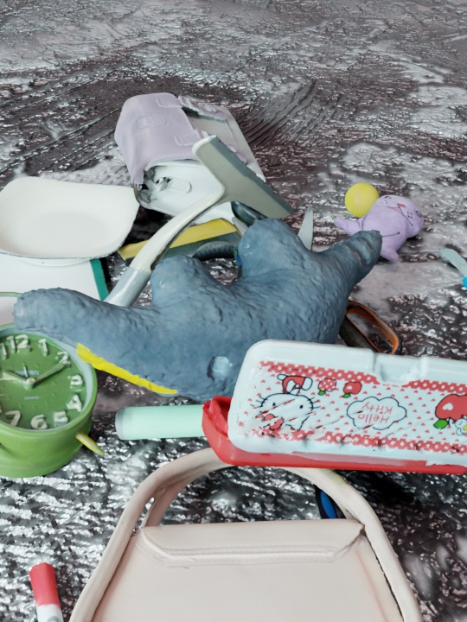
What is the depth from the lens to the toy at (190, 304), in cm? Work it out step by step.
Edges: (45, 334), (377, 231)
Physical size parallel to the image plane ≈ 28.0 cm
Size in the image = √((377 − 45)² + (334 − 231)²) = 348 px
Focal length ≈ 790 px
Depth = focal length × physical size ÷ size in the image = 790 × 28.0 ÷ 348 = 63.6 cm
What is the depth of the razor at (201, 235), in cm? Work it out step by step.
Edges: (127, 264), (258, 211)
Physical size parallel to the image plane ≈ 15.1 cm
Size in the image = √((258 − 127)² + (264 − 211)²) = 141 px
Depth = focal length × physical size ÷ size in the image = 790 × 15.1 ÷ 141 = 84.6 cm
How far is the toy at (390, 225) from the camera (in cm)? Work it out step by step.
Edges: (335, 218), (398, 260)
Physical size parallel to the image plane ≈ 8.5 cm
Size in the image = √((398 − 335)² + (260 − 218)²) = 76 px
Depth = focal length × physical size ÷ size in the image = 790 × 8.5 ÷ 76 = 88.4 cm
